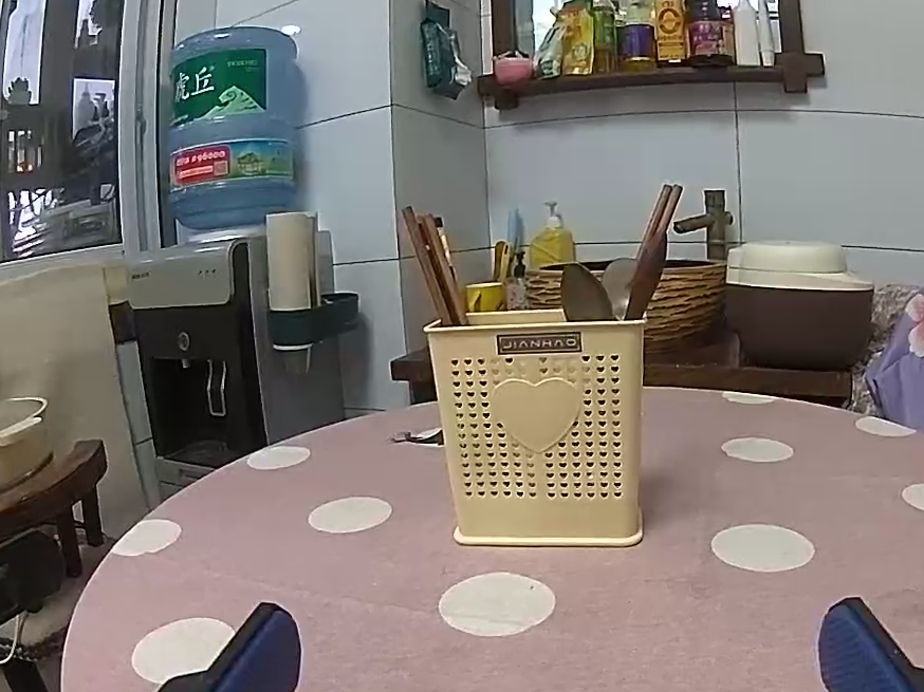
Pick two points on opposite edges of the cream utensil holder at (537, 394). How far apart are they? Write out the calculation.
Actual size ≈ 13.0 cm
Edge pixels: (443, 427), (641, 427)
Size in the image = 641 - 443 = 198 px
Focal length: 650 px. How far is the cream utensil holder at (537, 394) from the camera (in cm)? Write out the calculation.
Depth = focal length × actual size / size in the image = 650 × 13.0 / 198 = 42.7 cm
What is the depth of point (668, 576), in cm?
39.8
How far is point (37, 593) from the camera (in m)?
0.13
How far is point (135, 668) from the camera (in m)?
0.30
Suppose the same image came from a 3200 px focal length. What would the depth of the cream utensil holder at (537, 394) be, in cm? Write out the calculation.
Depth = focal length × actual size / size in the image = 3200 × 13.0 / 198 = 210.1 cm
